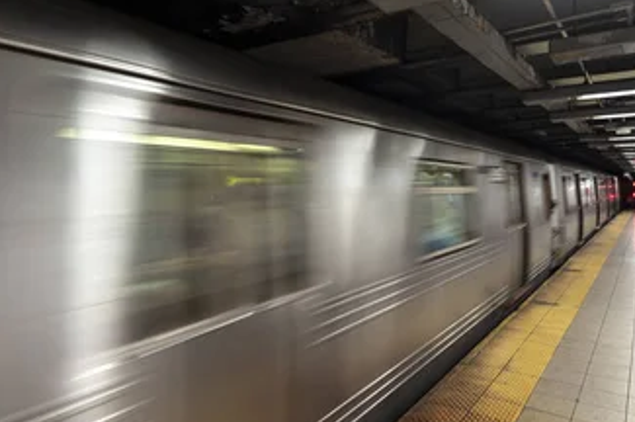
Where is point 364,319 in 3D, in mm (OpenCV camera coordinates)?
(313, 700, 2980)

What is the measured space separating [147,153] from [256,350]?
1049mm

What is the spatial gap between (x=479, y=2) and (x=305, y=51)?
1119mm

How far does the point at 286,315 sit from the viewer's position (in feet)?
7.61

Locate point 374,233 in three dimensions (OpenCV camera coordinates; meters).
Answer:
(0.39, 0.14, 3.06)

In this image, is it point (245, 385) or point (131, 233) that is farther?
point (245, 385)

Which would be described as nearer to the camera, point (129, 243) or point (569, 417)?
point (129, 243)

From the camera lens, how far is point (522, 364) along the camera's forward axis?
14.1ft

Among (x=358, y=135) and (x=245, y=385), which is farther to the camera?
(x=358, y=135)

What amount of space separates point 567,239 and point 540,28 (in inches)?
326

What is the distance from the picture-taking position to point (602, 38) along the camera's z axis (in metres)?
2.82

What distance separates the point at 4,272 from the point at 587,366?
15.3 ft

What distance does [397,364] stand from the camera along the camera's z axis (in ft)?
11.2

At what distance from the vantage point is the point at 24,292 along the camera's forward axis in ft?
4.38

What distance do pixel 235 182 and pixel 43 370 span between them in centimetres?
100

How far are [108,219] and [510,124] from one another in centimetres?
630

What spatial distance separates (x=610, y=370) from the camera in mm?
4136

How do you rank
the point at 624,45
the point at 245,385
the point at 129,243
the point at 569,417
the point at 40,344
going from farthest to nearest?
the point at 569,417 → the point at 624,45 → the point at 245,385 → the point at 129,243 → the point at 40,344

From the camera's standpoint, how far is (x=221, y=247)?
200cm

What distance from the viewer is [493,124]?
265 inches

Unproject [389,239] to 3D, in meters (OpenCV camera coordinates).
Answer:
(0.53, 0.19, 3.24)

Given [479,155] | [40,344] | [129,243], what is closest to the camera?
[40,344]

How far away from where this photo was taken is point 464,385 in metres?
3.87
